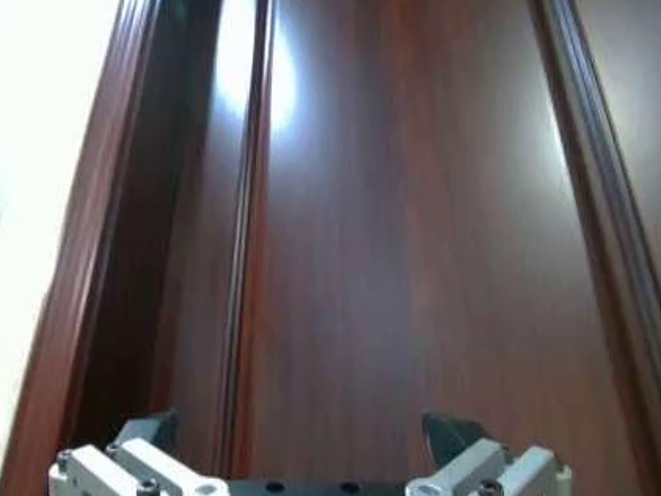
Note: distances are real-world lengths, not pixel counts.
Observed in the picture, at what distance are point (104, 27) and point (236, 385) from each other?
0.548 m

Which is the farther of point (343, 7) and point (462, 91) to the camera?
point (343, 7)

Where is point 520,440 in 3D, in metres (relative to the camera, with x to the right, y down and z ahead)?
(0.158, 0.122, 0.449)

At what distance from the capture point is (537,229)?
520 millimetres

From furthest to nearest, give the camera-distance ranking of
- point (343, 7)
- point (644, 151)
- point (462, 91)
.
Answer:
1. point (343, 7)
2. point (462, 91)
3. point (644, 151)

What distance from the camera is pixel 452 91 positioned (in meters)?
0.631

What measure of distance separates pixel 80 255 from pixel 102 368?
0.361ft

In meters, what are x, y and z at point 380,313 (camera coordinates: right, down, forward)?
(0.051, 0.051, 0.545)

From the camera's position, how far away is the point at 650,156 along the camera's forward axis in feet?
1.662

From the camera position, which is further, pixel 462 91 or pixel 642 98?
pixel 462 91

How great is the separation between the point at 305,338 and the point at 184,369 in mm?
160

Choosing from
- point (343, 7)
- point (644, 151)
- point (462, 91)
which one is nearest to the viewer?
point (644, 151)

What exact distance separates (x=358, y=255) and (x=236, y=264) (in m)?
0.162

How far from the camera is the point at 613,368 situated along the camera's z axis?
0.449 m

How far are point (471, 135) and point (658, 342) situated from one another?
24.1 cm

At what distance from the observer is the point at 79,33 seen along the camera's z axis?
0.856m

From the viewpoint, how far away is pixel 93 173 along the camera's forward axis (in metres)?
0.642

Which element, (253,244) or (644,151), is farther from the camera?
(253,244)

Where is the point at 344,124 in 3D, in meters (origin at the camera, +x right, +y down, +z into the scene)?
(0.016, -0.121, 0.676)

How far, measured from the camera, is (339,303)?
568mm

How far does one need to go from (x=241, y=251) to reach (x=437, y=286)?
252 millimetres

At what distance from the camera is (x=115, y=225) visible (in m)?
0.612

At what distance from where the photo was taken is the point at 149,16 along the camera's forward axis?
76.6 cm
